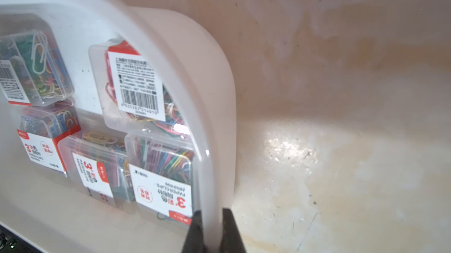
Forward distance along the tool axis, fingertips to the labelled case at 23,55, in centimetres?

9.0 cm.

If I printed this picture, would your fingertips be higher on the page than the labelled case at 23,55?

No.

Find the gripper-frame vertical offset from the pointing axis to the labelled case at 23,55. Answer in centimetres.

It's 5.2 cm up.

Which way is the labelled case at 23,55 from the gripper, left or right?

Confirmed: left.

